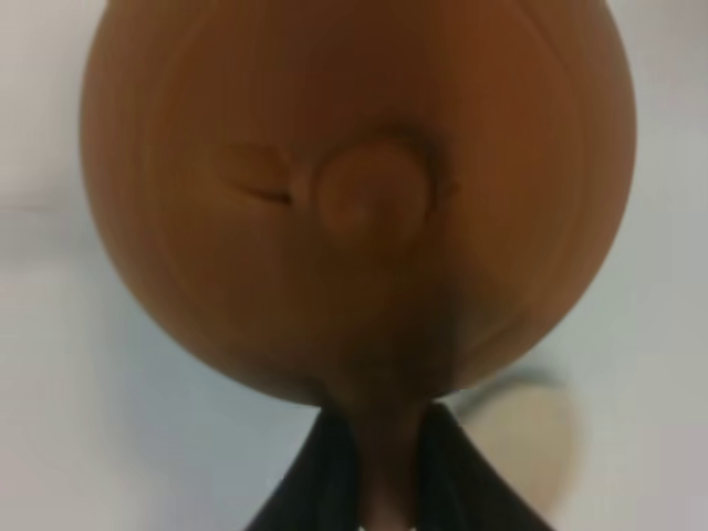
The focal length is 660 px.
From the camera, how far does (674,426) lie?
1.544 ft

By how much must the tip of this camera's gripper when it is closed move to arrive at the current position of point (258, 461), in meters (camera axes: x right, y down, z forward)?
(-0.045, 0.051, 0.166)

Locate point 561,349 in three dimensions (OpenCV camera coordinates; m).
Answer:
(0.117, 0.044, 0.374)

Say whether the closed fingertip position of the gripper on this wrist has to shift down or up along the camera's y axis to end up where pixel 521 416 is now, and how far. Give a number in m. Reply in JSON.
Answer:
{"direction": "down", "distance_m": 0.050}

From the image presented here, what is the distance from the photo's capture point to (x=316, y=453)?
98mm

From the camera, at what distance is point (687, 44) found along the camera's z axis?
1.165 feet

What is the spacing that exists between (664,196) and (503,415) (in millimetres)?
154

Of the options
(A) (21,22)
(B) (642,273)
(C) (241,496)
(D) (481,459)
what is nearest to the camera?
(D) (481,459)

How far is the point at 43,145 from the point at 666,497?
48.4cm

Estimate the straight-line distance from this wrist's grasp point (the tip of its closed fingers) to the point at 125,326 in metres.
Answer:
0.153

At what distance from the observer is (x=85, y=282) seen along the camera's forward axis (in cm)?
23.3

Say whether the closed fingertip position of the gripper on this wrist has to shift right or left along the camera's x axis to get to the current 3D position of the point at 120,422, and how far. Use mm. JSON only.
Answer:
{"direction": "left", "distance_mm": 93}

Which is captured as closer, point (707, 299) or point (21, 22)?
point (21, 22)

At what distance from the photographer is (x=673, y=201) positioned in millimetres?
387

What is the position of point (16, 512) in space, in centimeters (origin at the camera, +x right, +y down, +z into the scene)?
(-12.3, 8.9, 24.6)

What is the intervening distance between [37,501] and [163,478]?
4.5 cm

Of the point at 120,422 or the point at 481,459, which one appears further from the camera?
the point at 120,422

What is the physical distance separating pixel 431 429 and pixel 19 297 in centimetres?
17.3

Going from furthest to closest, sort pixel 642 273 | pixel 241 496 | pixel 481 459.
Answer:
pixel 642 273
pixel 241 496
pixel 481 459

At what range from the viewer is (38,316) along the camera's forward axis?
229 mm

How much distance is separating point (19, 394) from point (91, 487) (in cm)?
4.8

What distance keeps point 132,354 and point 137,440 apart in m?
0.036

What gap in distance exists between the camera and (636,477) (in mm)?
461

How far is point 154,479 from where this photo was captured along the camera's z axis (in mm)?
265

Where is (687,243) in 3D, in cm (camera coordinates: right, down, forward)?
(20.5, -1.6, 41.1)

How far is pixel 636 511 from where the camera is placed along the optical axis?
0.480 m

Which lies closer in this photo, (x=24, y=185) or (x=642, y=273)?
(x=24, y=185)
